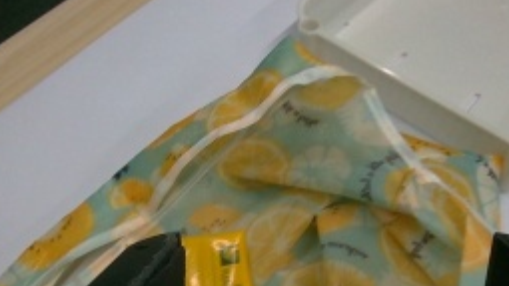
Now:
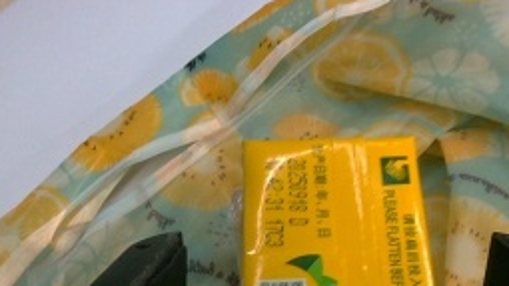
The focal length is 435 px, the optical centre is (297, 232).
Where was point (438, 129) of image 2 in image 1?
[315, 207]
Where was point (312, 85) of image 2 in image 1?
[219, 180]
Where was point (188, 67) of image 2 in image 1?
[115, 177]
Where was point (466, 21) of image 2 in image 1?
[327, 124]
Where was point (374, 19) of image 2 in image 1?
[258, 128]
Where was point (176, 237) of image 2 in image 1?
on the gripper
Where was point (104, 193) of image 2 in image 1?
out of view
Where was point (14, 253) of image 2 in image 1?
out of view
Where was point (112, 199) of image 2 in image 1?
out of view
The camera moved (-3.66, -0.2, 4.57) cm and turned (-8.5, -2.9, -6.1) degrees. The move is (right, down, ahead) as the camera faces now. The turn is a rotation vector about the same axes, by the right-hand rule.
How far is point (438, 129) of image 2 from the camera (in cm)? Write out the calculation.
Match in image 1: (315, 207)
Lens distortion: small
With the camera's turn undone = (315, 207) rotated by (8.5, 2.9, 6.1) degrees = (344, 144)
Parallax in x = 344 - 438 = -94 px
Pixels from centre = 344 - 297 = 47 px
Depth = (focal length * move right - pixels from centre * move ahead) / parallax = (435 * (-3.66) - 47 * 4.57) / (-94) = (-1592.1 - 214.79) / (-94) = -1806.89 / (-94) = 19.2 cm
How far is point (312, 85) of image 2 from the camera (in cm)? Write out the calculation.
Match in image 1: (219, 180)
Lens distortion: small
With the camera's turn undone = (219, 180) rotated by (8.5, 2.9, 6.1) degrees = (249, 107)
Parallax in x = 249 - 312 = -63 px
Pixels from centre = 249 - 297 = -48 px
Depth = (focal length * move right - pixels from centre * move ahead) / parallax = (435 * (-3.66) - (-48) * 4.57) / (-63) = (-1592.1 - (-219.36)) / (-63) = -1372.74 / (-63) = 21.8 cm
